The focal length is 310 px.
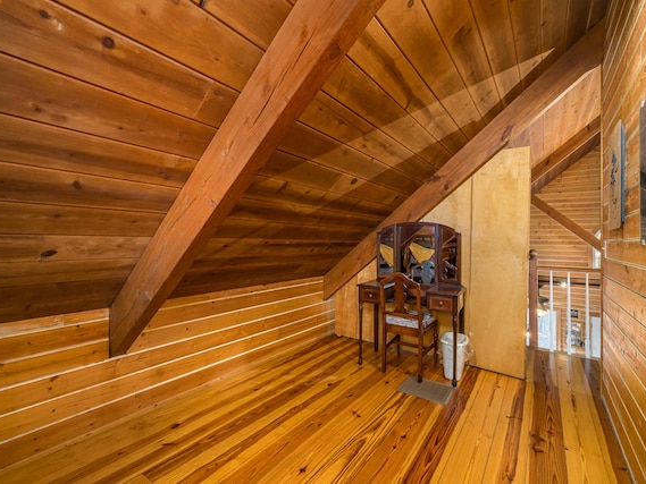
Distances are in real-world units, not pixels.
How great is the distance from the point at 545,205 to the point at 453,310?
14.3 ft

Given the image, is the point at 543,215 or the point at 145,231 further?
the point at 543,215

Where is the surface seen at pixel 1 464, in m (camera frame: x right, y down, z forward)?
(-1.60, 1.11, 1.57)

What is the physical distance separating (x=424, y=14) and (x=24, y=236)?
73.7 inches

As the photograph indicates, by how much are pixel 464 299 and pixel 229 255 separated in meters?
2.11

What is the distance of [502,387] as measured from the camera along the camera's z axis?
2.39 m

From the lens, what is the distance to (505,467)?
5.12ft

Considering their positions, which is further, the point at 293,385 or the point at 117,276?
the point at 293,385

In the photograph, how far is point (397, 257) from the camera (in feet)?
9.49

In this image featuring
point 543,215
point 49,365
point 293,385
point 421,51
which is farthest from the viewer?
point 543,215

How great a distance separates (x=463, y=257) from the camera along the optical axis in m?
2.81

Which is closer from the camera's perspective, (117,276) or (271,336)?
(117,276)

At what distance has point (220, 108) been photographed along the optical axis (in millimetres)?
1210

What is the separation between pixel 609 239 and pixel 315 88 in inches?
84.8

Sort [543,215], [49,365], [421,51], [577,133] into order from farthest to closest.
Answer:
[543,215] → [577,133] → [49,365] → [421,51]

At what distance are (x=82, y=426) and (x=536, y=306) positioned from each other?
12.4ft

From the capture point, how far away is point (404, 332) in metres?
2.54

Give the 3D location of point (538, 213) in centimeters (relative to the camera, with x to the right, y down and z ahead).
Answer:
(407, -53, 565)

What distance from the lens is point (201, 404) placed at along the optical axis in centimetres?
220

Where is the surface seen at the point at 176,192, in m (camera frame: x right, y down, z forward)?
(-0.68, -0.23, 1.43)

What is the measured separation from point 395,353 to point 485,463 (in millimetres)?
1507

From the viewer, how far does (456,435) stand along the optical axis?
71.5 inches

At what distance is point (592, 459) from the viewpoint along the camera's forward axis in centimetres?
160
